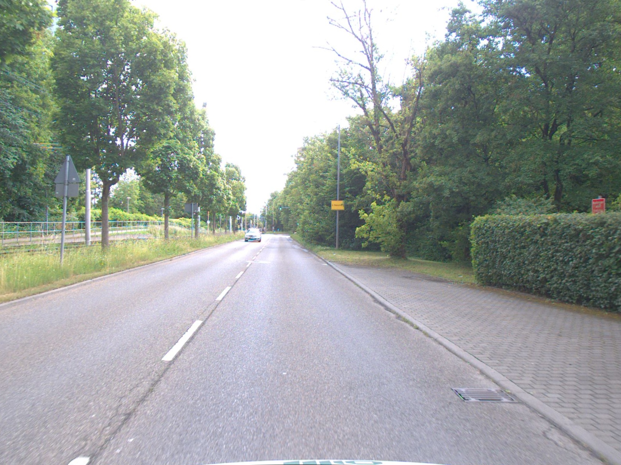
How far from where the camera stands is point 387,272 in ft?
73.3

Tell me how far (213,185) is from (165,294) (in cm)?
3431

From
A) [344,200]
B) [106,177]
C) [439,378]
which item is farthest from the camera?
[344,200]

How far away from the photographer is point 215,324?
32.9 ft

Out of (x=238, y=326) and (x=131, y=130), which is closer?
(x=238, y=326)

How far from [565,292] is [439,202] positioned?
1135cm

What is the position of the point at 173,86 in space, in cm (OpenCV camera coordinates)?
(-463, -471, 2113)

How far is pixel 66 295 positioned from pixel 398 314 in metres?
7.13

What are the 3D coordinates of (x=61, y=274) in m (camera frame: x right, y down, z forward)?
(-6.25, 1.01, 15.63)

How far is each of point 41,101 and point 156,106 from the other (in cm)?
2771

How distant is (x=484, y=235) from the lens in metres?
17.3

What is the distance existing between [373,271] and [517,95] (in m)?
7.69

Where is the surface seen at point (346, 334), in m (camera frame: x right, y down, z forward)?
(0.54, 1.46, 9.42)

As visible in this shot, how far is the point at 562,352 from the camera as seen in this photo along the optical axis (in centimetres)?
813

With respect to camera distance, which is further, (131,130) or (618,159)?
(131,130)

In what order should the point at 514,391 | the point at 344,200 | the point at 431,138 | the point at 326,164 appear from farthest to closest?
the point at 326,164 > the point at 344,200 > the point at 431,138 > the point at 514,391

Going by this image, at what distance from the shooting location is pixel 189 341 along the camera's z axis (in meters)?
8.53

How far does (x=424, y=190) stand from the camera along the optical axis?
75.5 feet

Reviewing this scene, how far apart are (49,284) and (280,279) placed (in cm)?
704

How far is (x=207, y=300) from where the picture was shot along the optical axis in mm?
13209

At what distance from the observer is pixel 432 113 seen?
2604 cm

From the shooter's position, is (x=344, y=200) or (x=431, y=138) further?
(x=344, y=200)

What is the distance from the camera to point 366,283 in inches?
713
